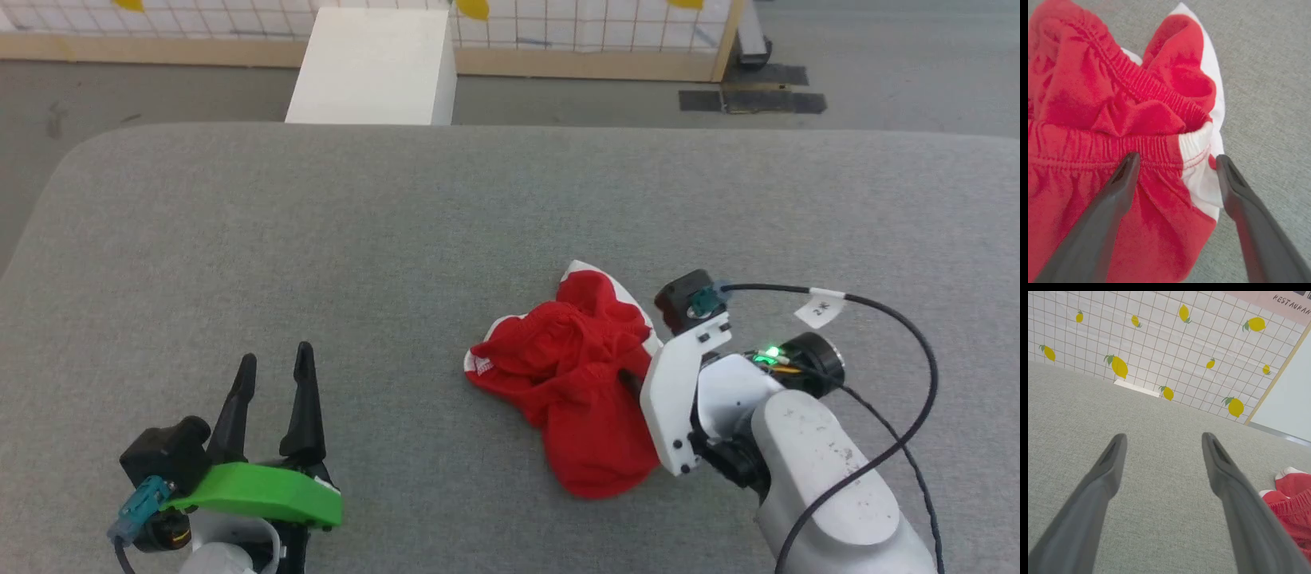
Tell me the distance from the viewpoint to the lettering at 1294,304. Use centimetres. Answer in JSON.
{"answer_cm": 70.2}
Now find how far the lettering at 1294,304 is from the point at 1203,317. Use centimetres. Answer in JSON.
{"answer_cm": 32.7}
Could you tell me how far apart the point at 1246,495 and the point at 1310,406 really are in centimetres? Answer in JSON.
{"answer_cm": 130.0}
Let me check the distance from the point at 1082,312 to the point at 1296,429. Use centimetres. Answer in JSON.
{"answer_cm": 130.1}
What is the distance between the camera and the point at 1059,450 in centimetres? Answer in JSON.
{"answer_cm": 22.1}
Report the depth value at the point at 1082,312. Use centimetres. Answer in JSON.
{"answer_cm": 74.5}
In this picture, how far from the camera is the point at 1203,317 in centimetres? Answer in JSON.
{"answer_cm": 74.0}
